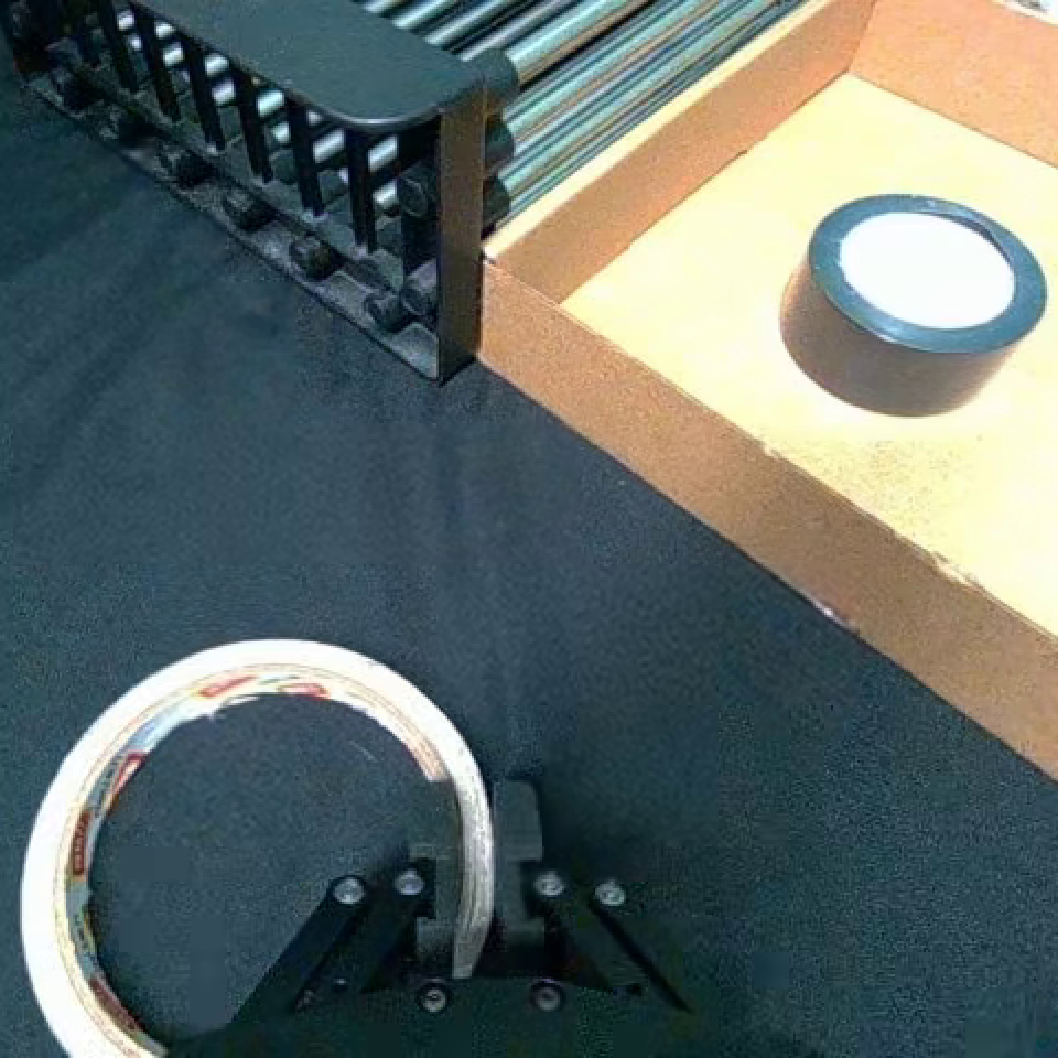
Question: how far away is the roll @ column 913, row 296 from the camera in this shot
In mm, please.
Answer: That's 221 mm.

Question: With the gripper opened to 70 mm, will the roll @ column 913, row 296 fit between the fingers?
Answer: yes

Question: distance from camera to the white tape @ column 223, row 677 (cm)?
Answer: Looks like 19.1 cm.

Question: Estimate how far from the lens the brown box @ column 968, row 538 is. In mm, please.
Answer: 213 mm, roughly.

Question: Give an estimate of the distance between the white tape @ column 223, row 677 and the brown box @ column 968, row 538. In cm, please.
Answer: approx 18.2 cm

